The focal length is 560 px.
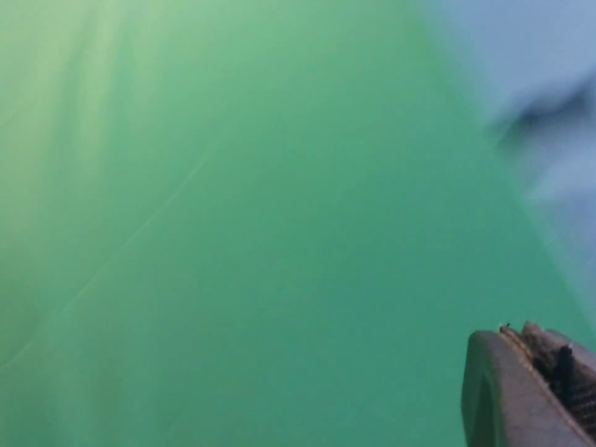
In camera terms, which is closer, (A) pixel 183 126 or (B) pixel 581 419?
(B) pixel 581 419

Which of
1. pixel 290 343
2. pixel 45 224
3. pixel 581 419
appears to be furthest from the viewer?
pixel 45 224

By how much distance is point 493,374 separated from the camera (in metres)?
0.098

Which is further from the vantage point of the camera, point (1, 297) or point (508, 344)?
point (1, 297)

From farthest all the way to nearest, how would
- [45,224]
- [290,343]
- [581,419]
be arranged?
[45,224]
[290,343]
[581,419]

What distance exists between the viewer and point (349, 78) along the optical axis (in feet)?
1.476

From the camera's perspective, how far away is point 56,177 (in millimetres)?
497

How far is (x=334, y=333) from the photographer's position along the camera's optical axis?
15.64 inches

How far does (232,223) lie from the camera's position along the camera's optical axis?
44.3 centimetres

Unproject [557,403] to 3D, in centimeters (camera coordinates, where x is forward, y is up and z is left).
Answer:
(8.9, -2.9, -4.1)

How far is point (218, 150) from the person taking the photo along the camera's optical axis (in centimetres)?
46.3

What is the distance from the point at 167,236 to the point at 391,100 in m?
0.209

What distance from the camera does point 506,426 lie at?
8.5cm

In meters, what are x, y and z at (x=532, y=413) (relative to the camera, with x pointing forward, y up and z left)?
(0.086, -0.029, -0.036)

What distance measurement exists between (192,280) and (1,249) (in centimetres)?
18.4

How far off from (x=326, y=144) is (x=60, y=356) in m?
0.272

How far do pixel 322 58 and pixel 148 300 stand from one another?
0.240 meters

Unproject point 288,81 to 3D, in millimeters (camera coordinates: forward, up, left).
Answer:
(463, 117, 7)

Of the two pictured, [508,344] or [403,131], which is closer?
[508,344]

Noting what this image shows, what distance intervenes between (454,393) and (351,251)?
0.120 meters

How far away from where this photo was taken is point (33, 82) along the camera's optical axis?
1.743 ft

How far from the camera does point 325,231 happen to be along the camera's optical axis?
42.1cm

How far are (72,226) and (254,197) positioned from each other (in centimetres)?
16.5
